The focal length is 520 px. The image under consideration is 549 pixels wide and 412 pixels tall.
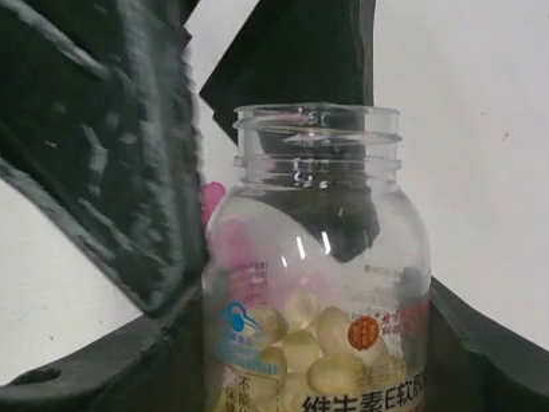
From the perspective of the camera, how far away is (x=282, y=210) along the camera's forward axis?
3.84 inches

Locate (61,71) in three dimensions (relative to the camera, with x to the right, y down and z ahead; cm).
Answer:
(-3.2, -2.0, 8.2)

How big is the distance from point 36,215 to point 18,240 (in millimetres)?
21

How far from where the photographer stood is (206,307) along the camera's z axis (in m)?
0.110

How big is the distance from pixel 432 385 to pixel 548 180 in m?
0.375

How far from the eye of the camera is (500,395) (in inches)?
2.70

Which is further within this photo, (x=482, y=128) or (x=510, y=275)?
(x=482, y=128)

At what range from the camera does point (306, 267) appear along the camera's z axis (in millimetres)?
93

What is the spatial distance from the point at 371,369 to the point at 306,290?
0.019 meters

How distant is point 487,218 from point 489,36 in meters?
0.203

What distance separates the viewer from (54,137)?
83 millimetres

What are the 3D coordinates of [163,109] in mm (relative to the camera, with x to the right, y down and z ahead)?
(-15, -13, 74)

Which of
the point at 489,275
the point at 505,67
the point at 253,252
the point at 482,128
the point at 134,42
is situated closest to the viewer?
the point at 134,42

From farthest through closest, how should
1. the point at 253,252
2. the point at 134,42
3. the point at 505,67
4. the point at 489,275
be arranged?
the point at 505,67 → the point at 489,275 → the point at 253,252 → the point at 134,42

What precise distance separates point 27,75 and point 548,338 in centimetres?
37.7

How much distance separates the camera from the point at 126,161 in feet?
0.254

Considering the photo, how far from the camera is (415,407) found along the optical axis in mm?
101

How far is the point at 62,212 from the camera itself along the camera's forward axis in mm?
83

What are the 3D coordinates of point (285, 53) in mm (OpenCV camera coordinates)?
(3, -45, 155)

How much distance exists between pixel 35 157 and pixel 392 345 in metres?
0.069

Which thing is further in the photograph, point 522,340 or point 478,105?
point 478,105

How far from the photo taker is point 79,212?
0.082 m

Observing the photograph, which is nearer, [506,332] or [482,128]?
[506,332]
